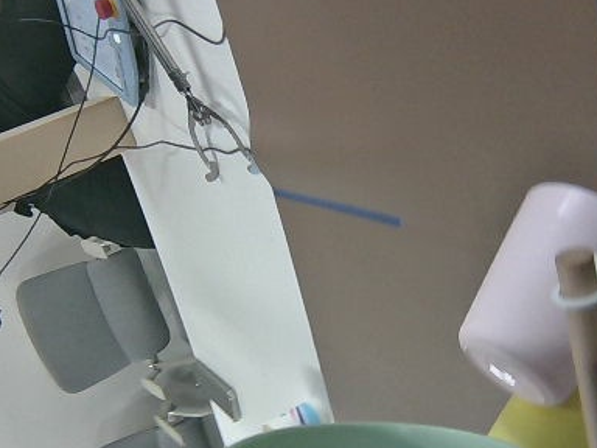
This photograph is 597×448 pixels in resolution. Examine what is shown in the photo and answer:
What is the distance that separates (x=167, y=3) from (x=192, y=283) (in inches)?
18.26

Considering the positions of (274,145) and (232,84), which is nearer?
(274,145)

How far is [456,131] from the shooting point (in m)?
0.512

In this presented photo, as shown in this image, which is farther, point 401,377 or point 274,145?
point 274,145

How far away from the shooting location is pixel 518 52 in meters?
0.450

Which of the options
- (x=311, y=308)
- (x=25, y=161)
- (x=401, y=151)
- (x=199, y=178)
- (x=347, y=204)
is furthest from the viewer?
(x=25, y=161)

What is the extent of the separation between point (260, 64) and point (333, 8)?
132 mm

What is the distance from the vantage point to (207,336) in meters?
1.175

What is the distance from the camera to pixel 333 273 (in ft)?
2.290

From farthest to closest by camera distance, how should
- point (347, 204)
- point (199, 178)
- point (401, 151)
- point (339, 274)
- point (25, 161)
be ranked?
point (25, 161) > point (199, 178) > point (339, 274) > point (347, 204) > point (401, 151)

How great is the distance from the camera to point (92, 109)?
50.54 inches

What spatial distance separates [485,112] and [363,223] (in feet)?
0.593

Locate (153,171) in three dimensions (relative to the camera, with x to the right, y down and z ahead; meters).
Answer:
(-0.233, -0.083, 1.173)

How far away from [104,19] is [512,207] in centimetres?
77.6

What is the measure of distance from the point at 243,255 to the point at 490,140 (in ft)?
1.758

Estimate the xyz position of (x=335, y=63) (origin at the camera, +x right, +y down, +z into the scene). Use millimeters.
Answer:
(30, -132, 601)

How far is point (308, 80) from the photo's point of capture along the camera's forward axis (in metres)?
0.637

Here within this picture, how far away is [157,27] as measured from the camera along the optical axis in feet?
3.046

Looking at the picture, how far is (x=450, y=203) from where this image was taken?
1.762 ft

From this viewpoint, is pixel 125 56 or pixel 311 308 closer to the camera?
pixel 311 308

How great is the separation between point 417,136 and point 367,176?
76 mm

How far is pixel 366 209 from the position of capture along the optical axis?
0.624 m

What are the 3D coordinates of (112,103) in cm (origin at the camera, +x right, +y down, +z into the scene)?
(-32.7, -21.2, 129.8)
